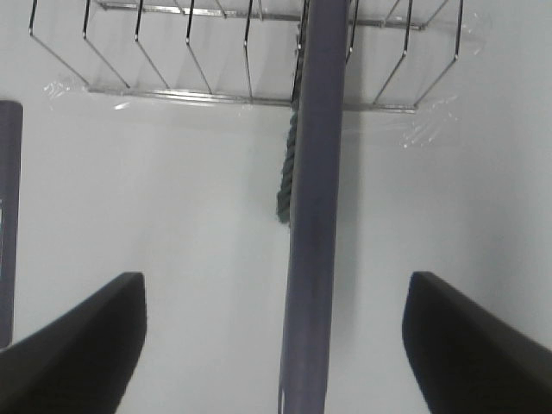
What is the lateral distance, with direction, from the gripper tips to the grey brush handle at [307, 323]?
Right: 0.8 inches.
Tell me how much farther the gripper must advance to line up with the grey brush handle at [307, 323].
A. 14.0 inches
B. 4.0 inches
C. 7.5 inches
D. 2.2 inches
B.
